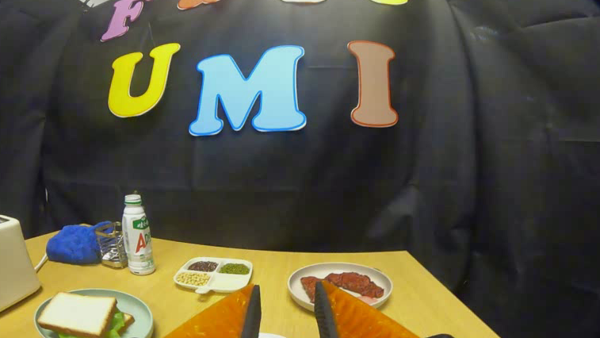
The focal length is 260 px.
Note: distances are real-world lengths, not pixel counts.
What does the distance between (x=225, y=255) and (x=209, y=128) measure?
1.348 ft

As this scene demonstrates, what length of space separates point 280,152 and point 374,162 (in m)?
0.26

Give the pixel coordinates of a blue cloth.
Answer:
[74, 244]

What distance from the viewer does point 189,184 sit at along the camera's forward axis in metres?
0.70

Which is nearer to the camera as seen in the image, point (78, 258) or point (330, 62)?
point (78, 258)

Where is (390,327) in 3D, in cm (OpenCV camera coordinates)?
(4.0, 7.8, 8.4)

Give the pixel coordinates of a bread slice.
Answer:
[78,315]

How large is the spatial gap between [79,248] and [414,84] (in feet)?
3.41

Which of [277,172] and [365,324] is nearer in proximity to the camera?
[365,324]

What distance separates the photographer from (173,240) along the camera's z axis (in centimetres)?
70.3

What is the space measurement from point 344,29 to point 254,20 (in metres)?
0.30

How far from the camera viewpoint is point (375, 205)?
2.284 feet

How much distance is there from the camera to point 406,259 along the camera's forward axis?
0.59 metres

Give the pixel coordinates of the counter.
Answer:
(454, 332)

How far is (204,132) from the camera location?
0.70m

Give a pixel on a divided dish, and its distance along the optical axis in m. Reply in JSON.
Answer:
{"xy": [212, 273], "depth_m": 0.482}

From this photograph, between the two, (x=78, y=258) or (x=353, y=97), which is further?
(x=353, y=97)

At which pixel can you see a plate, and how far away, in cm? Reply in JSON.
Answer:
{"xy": [139, 312], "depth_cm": 27.0}

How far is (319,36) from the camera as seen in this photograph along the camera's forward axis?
0.68 metres

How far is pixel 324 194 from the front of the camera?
2.276ft

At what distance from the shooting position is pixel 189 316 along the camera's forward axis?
1.074ft

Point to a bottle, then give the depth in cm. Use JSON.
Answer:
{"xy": [137, 234], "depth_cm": 44.8}

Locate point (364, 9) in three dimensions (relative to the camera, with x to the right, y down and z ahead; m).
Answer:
(0.226, -0.613, 0.673)
